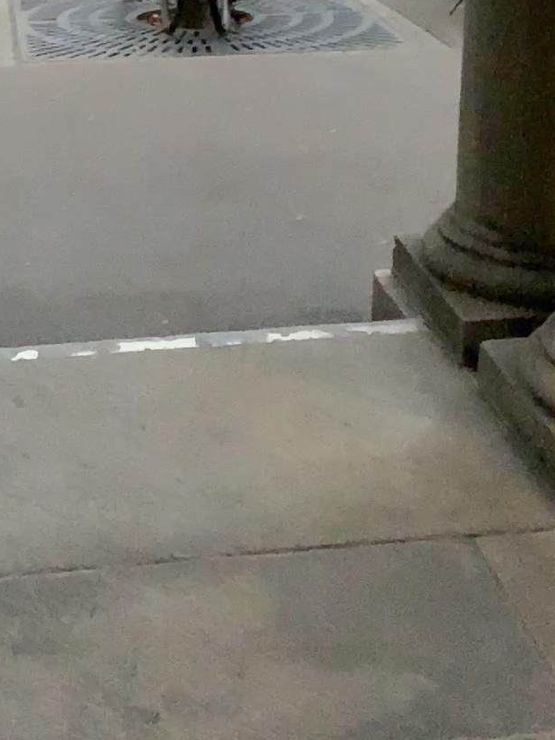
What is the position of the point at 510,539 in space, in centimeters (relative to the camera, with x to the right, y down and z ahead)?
(41, 29, 265)

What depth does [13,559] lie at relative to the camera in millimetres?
2550

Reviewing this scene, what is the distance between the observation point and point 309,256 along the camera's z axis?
4.45 m

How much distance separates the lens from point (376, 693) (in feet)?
7.39

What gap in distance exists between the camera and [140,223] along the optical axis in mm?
4612

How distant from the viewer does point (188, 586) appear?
98.1 inches

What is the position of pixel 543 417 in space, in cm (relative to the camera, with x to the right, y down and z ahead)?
(50, 9, 278)

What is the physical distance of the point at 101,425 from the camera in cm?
301

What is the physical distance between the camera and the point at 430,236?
134 inches

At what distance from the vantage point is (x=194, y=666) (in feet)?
7.53

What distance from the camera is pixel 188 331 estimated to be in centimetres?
399
